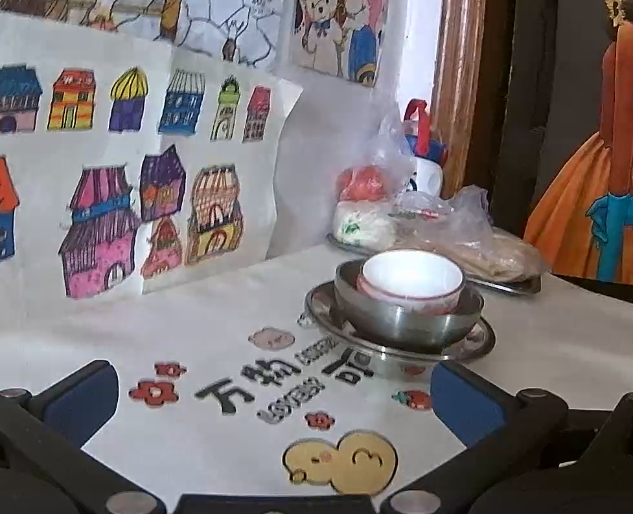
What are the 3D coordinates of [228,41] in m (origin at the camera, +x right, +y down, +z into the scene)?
(-0.086, -0.218, 0.448)

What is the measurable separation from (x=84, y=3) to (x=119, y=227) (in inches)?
7.59

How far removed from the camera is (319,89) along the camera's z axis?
61.3 centimetres

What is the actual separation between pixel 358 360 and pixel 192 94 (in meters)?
0.284

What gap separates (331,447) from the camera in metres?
0.276

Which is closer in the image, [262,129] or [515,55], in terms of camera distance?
[262,129]

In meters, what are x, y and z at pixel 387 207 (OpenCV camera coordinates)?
(0.098, -0.068, 0.667)

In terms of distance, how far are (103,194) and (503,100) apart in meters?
0.855

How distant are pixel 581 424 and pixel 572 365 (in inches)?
15.52

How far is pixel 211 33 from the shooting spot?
427mm

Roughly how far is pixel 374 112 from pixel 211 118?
0.364 metres

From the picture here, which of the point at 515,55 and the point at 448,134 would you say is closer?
the point at 448,134

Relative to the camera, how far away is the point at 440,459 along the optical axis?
277mm

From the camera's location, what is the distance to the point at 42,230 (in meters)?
0.332

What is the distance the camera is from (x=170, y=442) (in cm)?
25.3

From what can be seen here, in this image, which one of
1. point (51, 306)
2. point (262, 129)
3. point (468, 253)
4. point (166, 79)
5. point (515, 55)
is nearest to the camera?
point (51, 306)

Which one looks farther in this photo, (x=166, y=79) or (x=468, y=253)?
(x=468, y=253)

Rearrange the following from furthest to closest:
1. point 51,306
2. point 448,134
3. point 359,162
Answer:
point 448,134 > point 359,162 > point 51,306

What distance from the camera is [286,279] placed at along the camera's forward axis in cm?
53.9

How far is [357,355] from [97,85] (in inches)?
11.73

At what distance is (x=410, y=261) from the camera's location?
1.382ft

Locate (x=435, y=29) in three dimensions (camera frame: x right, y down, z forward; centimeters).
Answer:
(21.6, -39.5, 76.7)

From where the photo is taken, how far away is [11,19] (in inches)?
10.04
